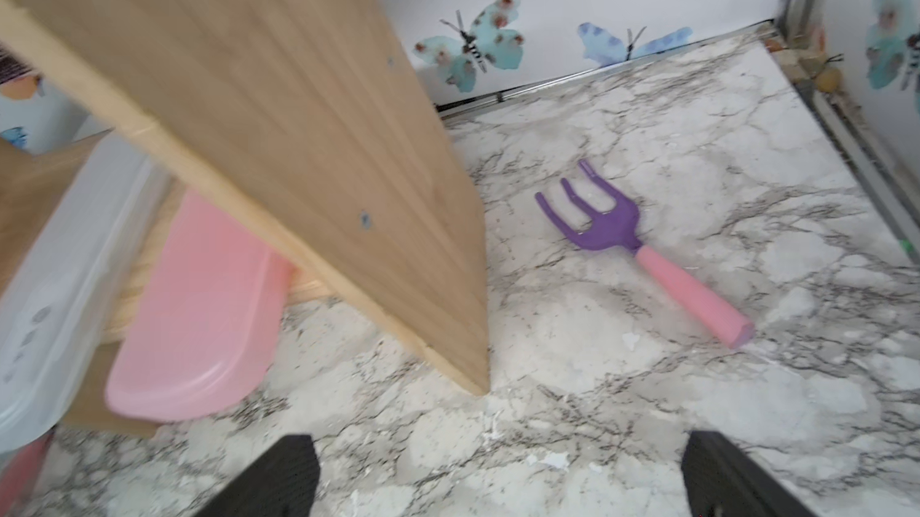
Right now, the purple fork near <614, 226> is 333 millimetres from the gripper tips.
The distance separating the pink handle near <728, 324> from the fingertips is 283 millimetres.
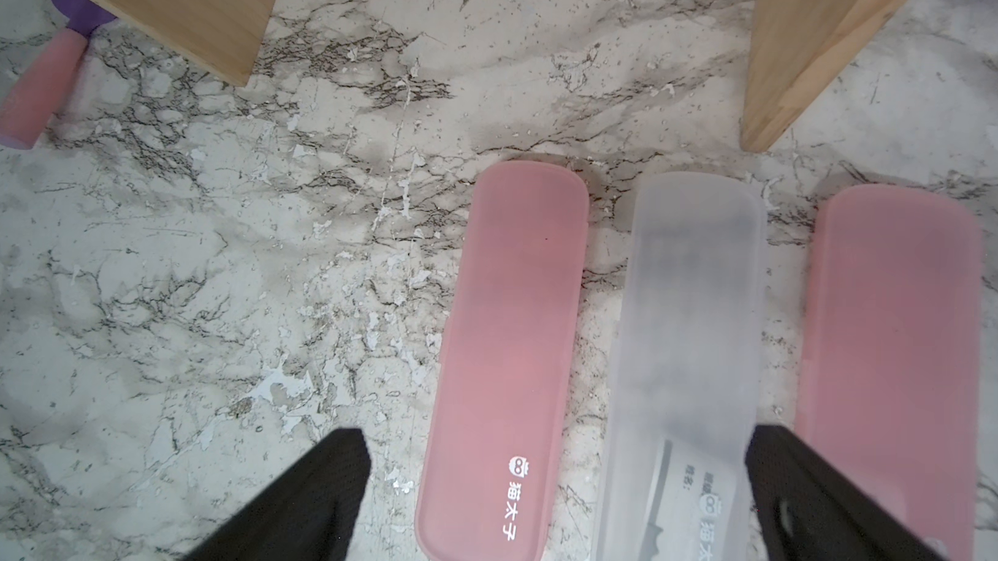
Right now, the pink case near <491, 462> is 160 millimetres from the gripper tips.
